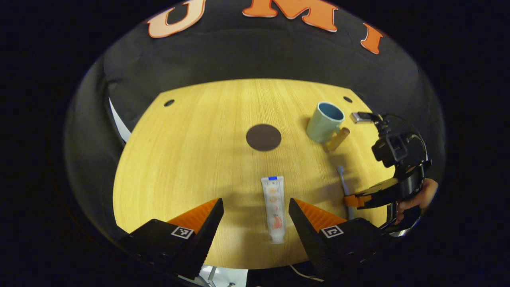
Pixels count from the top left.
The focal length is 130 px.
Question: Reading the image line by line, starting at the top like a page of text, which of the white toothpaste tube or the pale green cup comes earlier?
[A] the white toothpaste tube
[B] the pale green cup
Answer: [B]

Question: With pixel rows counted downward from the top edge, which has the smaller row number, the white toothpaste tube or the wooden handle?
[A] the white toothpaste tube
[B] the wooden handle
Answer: [B]

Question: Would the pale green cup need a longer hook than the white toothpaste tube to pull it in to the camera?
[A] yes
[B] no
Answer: [A]

